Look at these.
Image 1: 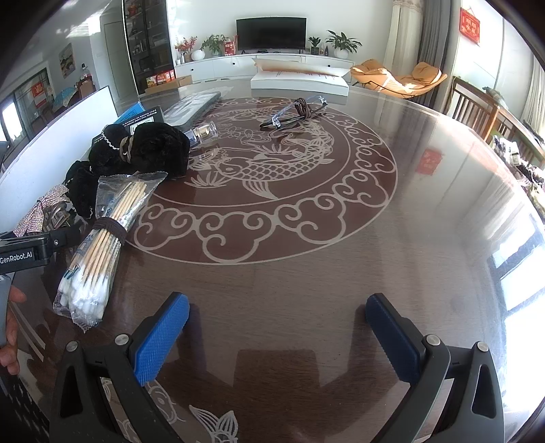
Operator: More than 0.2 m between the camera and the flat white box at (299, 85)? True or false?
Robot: true
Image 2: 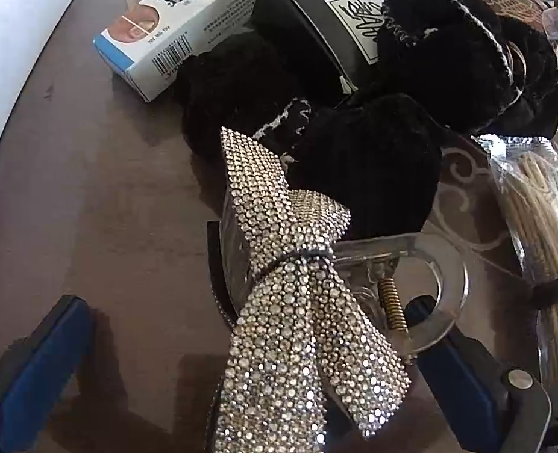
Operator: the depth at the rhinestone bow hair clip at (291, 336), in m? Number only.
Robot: 0.070
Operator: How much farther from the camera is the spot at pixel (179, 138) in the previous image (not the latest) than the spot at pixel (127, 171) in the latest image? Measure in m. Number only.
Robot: 0.028
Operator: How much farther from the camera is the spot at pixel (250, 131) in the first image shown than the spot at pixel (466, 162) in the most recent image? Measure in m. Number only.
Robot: 0.084
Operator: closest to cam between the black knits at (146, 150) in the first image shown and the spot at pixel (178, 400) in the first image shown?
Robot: spot at pixel (178, 400) in the first image shown
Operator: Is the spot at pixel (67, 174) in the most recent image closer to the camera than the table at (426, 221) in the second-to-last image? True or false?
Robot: true
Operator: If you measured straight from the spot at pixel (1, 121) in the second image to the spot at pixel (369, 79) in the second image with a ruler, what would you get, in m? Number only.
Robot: 0.161
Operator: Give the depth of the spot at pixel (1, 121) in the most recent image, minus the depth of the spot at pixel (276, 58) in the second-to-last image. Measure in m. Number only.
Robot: -1.790
